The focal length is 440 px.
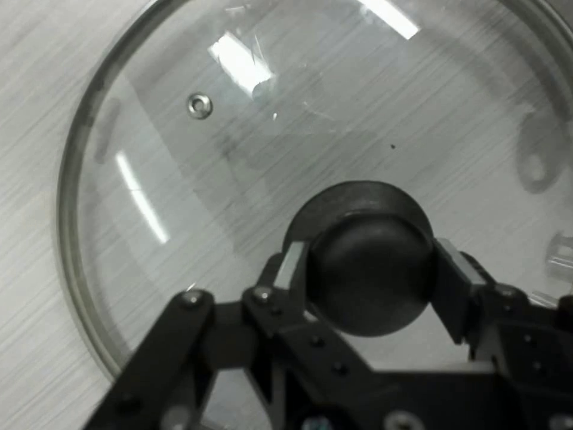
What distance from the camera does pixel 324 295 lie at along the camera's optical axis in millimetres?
157

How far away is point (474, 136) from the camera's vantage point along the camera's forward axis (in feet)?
0.765

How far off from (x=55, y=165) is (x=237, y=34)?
0.112m

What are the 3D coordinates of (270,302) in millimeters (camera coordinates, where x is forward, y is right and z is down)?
(119, -4, 24)

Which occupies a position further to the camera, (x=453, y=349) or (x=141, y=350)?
(x=453, y=349)

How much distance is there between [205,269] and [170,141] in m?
0.072

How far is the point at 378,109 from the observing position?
0.740ft

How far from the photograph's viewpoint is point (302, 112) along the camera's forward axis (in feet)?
0.730

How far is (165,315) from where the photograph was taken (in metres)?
0.112

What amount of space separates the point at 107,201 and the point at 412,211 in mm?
154

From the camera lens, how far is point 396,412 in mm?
74

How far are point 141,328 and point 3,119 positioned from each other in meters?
0.129

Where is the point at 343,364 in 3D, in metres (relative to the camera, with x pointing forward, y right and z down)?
(0.089, 0.012, 0.031)

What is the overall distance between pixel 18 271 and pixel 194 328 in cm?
17.8

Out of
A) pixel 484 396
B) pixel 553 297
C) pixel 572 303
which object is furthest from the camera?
pixel 553 297

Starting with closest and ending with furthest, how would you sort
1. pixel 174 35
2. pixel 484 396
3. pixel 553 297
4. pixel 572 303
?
pixel 484 396 → pixel 572 303 → pixel 174 35 → pixel 553 297

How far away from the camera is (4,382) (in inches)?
9.91

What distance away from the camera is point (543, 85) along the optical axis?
229 mm

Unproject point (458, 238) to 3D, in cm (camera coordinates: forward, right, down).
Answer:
(24.7, 9.7, 1.3)

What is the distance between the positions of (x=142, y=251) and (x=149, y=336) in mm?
141

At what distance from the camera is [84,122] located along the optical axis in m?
0.210

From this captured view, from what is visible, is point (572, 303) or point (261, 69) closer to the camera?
point (572, 303)

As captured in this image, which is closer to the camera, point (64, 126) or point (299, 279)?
point (299, 279)
